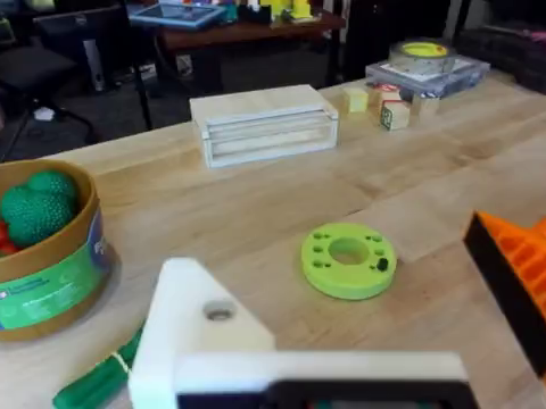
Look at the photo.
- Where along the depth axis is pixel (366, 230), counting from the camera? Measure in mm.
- The depth is 414 millimetres.
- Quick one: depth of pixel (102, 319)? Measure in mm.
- 354 millimetres, roughly.
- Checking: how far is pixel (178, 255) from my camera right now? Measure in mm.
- The camera is 416 millimetres from pixel (178, 255).
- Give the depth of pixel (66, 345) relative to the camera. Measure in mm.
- Approximately 334 millimetres.
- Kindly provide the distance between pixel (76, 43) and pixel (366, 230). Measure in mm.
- I get 3114 millimetres.
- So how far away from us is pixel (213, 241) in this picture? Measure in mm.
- About 431 millimetres from the camera.
